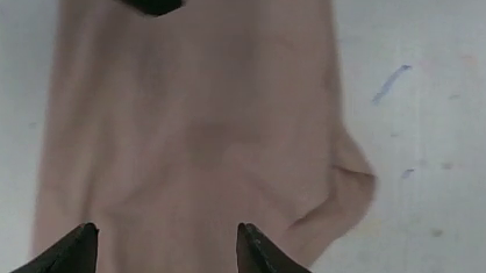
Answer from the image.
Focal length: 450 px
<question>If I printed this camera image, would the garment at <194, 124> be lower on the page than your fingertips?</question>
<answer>no</answer>
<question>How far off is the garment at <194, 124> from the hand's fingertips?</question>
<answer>10.1 cm</answer>
